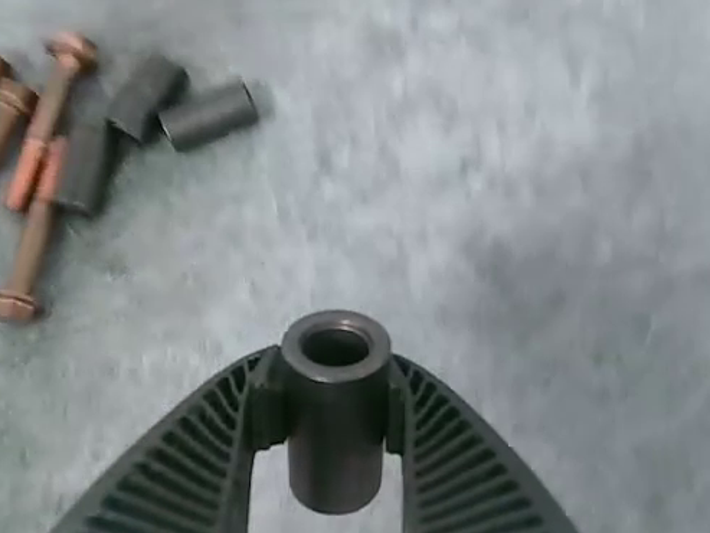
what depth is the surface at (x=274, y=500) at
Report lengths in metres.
0.219
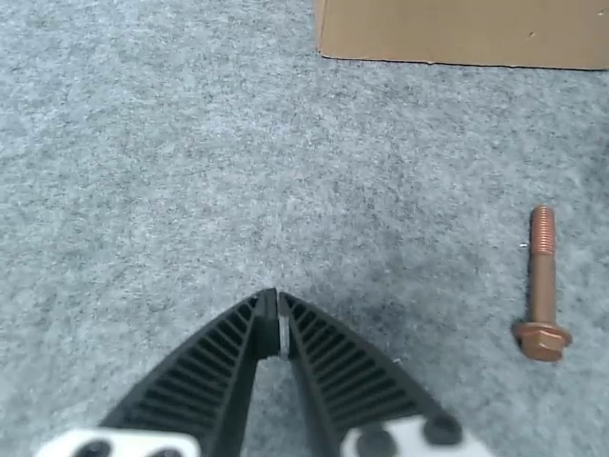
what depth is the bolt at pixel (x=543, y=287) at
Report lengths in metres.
0.183
